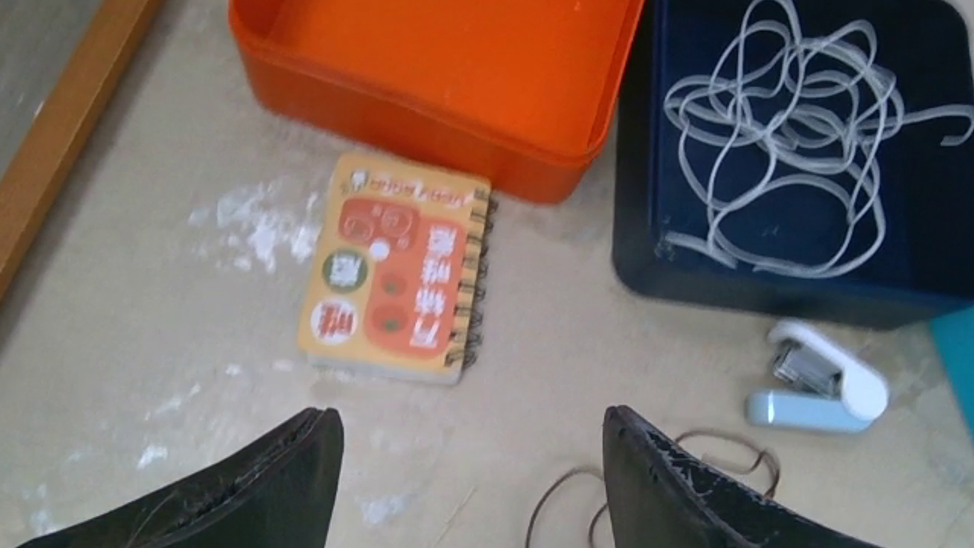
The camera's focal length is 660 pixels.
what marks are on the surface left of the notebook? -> white, patchy smudges
Is the breadth of the small orange notebook seen at (397, 267) smaller than 20 cm? -> Yes.
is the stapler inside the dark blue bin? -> No, it's lying on the surface just outside the bin.
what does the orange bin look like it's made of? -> plastic
